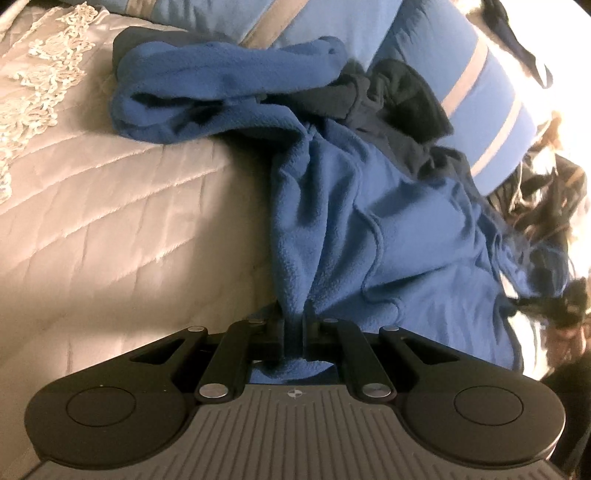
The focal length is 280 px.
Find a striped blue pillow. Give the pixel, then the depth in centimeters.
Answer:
[477, 74], 38.7 centimeters

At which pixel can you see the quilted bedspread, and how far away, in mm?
(111, 229), 118 mm

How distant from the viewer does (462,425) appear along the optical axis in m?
0.042

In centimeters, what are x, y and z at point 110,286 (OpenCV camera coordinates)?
(-8.7, 1.7, 10.6)

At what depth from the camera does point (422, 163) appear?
15.65 inches

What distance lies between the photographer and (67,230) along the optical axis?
10.3 cm

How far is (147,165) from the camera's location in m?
0.148

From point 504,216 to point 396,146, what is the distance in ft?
1.841

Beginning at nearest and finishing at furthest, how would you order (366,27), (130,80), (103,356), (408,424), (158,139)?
(408,424) → (103,356) → (130,80) → (158,139) → (366,27)

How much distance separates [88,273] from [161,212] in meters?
0.054

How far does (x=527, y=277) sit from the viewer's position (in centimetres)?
57.4

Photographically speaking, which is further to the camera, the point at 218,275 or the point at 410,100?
the point at 410,100

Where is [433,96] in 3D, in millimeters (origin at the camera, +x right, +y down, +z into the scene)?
(213, -236, 340)

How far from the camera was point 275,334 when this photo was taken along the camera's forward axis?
97 mm

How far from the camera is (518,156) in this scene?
21.92 inches

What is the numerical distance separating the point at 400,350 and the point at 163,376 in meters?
0.069

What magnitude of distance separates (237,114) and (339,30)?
27.9 cm

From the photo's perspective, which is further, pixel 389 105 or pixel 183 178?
pixel 389 105

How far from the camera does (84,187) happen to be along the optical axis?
0.117 metres

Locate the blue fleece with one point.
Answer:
(388, 229)
